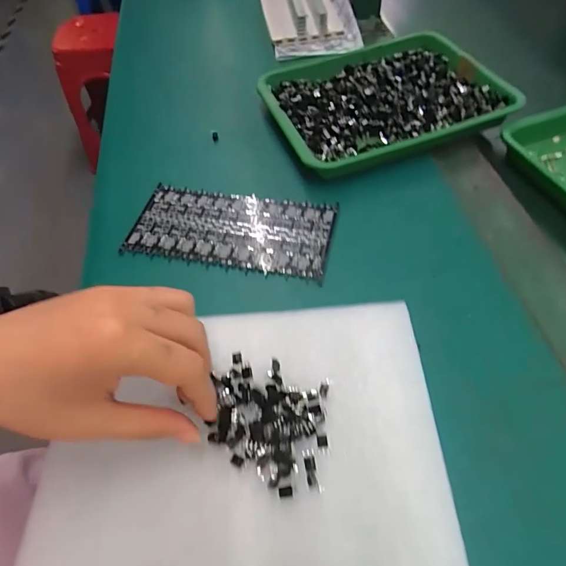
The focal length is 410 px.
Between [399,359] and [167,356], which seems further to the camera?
[399,359]

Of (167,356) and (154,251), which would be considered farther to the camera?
(154,251)

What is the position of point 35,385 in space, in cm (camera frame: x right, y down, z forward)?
(-10.5, 4.3, 17.2)

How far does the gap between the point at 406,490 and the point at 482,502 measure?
54mm

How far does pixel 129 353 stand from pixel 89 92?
154.4 centimetres

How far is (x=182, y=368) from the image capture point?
0.187m

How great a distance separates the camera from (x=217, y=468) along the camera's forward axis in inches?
8.59

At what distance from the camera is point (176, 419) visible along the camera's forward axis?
0.207 m

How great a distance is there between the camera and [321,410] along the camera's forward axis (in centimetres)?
22.9

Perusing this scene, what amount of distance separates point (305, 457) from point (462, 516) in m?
0.095

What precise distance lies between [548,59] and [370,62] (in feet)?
1.490

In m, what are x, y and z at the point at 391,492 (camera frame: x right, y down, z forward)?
(0.055, 0.107, 0.207)

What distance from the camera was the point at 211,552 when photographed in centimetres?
20.0

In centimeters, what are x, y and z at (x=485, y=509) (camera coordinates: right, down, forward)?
(11.2, 12.5, 22.3)

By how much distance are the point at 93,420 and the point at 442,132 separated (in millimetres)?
339

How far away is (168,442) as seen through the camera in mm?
223

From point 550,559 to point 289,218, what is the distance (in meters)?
0.265

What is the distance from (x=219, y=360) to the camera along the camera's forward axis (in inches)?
9.83

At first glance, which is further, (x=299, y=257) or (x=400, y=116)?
(x=400, y=116)

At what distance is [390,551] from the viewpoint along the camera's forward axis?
0.192m

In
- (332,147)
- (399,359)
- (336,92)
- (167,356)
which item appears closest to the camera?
(167,356)

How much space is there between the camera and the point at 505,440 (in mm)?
234

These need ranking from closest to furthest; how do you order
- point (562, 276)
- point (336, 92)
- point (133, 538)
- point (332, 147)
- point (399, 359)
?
point (133, 538) → point (399, 359) → point (562, 276) → point (332, 147) → point (336, 92)
